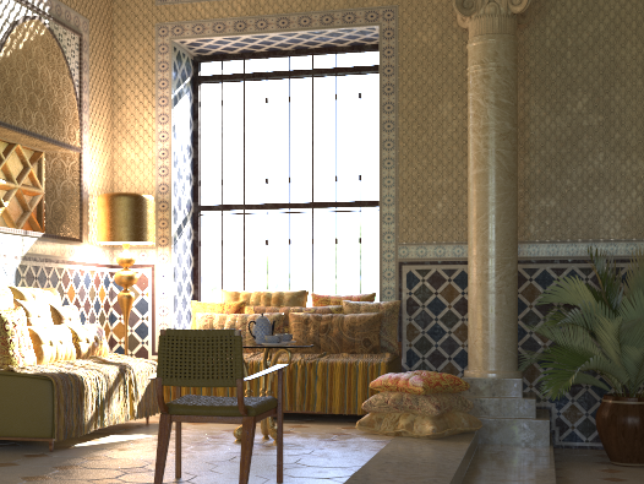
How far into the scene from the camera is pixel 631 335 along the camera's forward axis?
1158 centimetres

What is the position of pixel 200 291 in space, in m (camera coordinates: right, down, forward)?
(-1.75, 0.71, 15.50)

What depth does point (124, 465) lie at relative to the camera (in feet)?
30.0

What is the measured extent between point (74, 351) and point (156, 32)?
5.21 metres

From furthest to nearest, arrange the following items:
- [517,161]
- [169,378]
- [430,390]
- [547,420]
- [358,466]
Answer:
[517,161] > [547,420] > [430,390] > [358,466] > [169,378]

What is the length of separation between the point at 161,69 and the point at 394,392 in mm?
5837

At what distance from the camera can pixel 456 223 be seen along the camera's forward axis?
1386 cm

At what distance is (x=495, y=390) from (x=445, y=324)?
1407mm

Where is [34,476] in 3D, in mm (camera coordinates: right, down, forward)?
(-2314, 1885, 8515)

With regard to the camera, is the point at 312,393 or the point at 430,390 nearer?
the point at 430,390

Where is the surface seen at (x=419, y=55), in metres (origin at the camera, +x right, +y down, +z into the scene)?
(1.22, -2.35, 14.07)

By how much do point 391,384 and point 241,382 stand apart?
13.8 feet

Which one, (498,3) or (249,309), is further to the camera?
(249,309)

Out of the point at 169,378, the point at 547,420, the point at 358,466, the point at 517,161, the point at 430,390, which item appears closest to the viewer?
the point at 169,378

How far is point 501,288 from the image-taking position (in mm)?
12805

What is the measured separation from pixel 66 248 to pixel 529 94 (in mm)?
6033

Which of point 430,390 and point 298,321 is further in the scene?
point 298,321

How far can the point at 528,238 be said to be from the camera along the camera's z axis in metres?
13.7

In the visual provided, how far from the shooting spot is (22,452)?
9.86 metres

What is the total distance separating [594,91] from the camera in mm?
13623

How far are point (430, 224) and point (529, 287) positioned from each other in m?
1.45

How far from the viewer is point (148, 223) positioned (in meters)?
13.7

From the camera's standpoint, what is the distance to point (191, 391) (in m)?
13.0
